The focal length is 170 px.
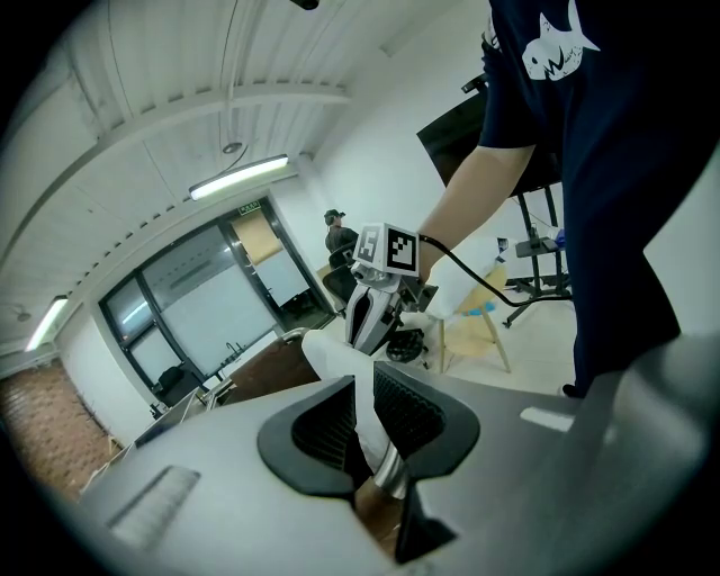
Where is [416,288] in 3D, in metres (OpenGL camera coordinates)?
(0.075, -0.009, -0.233)

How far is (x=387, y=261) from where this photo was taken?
20.7 cm

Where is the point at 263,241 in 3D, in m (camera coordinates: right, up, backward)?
(-1.707, 0.707, -2.642)

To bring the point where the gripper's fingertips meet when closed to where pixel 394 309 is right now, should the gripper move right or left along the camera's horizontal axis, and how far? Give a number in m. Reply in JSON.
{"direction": "right", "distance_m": 0.036}

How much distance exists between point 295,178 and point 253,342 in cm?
292.1

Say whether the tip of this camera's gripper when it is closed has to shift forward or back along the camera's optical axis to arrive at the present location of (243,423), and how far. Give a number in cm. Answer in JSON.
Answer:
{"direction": "back", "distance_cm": 6.5}

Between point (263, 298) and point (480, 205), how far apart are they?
3.025m

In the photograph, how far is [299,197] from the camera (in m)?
2.681

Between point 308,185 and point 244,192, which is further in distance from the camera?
point 308,185

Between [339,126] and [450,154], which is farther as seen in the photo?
[339,126]

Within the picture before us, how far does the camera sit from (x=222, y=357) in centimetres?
211.1

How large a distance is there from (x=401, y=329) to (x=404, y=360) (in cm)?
68.1

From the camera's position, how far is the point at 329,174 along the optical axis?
8.021 feet

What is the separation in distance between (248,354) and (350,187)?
114.64 inches

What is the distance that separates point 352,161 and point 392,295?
2.440 m

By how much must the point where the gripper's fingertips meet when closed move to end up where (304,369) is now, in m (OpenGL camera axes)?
(-0.163, -0.178, -0.297)

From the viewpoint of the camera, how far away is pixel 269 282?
266.5 cm

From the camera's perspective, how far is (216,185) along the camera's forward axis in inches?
50.51

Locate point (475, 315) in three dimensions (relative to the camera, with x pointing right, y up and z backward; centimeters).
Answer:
(86.8, -25.8, -116.7)

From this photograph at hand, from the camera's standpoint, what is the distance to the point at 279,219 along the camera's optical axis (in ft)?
8.978

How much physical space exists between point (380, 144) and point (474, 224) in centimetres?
202.7

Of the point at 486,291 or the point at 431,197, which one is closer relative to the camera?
the point at 486,291

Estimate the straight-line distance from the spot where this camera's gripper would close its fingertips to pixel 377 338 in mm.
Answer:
123

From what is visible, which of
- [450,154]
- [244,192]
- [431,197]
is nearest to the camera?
[450,154]

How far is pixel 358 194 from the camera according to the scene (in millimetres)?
2289

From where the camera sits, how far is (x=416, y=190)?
1.700 m

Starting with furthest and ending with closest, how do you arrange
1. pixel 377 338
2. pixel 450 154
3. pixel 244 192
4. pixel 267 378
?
pixel 244 192 → pixel 450 154 → pixel 267 378 → pixel 377 338
